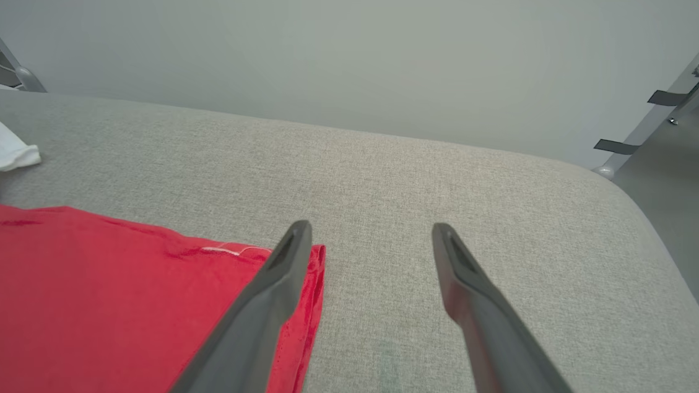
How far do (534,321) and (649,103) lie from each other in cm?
43.3

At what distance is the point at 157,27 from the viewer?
0.503 m

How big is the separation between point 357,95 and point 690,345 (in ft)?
1.591

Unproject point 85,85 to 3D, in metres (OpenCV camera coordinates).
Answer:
(-0.555, -0.234, 0.640)

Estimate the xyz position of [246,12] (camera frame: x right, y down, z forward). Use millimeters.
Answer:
(-153, -272, 453)

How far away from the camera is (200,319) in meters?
0.190

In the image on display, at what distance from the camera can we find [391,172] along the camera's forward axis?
30.0cm

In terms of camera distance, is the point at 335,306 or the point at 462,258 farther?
the point at 335,306

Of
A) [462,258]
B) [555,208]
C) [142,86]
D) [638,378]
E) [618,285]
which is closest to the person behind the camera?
[462,258]

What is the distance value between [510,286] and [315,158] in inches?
8.15

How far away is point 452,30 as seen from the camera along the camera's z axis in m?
0.407

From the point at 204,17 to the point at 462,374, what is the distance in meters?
0.567

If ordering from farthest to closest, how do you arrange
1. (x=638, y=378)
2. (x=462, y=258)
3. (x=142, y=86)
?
1. (x=142, y=86)
2. (x=638, y=378)
3. (x=462, y=258)

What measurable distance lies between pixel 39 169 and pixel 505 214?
0.425 m

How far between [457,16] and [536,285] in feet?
1.137

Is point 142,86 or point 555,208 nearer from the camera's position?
point 555,208

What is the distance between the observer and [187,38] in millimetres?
507

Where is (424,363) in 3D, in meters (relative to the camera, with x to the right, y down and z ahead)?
(0.046, 0.103, 0.182)

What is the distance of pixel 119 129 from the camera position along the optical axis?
0.323 m

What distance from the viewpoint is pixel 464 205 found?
274 millimetres

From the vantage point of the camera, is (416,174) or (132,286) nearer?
(132,286)

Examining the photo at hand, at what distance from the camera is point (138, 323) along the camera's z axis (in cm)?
18.6

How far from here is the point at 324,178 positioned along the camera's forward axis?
287 millimetres
